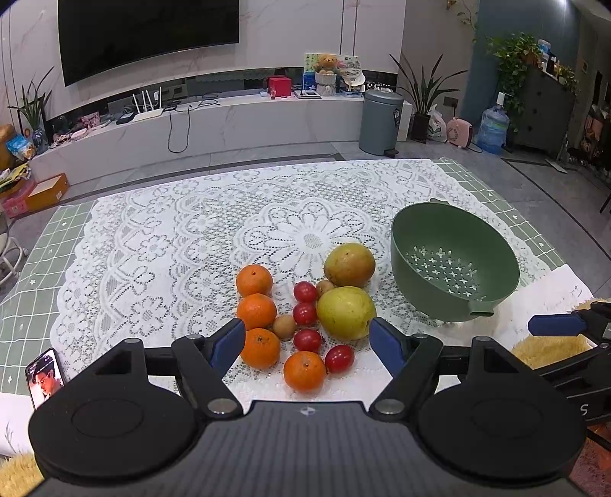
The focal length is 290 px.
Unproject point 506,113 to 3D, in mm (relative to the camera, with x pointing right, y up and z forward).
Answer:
(1896, 1340, 1949)

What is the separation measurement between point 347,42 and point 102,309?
2082 millimetres

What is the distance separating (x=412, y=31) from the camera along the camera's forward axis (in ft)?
5.091

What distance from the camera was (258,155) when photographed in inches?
64.84

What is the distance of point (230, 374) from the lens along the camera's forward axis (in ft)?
0.956

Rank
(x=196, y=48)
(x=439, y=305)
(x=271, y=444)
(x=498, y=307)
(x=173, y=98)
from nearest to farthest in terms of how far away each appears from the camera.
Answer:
(x=271, y=444)
(x=439, y=305)
(x=498, y=307)
(x=196, y=48)
(x=173, y=98)

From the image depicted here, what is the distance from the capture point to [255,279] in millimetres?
351

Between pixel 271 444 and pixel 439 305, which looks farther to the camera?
pixel 439 305

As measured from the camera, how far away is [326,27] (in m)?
1.466

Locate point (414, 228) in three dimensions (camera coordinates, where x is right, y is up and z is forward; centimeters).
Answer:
(16.8, 4.3, 42.2)

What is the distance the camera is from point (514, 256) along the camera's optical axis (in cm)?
33.1

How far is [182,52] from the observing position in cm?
134.6

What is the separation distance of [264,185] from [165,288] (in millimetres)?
309

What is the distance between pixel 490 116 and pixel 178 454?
2.786 metres

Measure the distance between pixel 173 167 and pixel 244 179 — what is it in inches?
47.76

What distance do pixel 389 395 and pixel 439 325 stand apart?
0.328 m

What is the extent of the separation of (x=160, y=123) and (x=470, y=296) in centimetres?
176.1

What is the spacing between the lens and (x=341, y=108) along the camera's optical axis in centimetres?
168.0

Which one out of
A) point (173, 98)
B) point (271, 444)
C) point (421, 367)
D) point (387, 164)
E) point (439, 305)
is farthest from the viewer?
point (173, 98)

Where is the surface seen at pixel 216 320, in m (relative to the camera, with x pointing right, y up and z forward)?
(-0.114, -0.082, 0.344)

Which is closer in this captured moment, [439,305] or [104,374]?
[104,374]

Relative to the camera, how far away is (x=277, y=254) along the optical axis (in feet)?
1.426

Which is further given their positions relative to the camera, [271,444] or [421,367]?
[421,367]
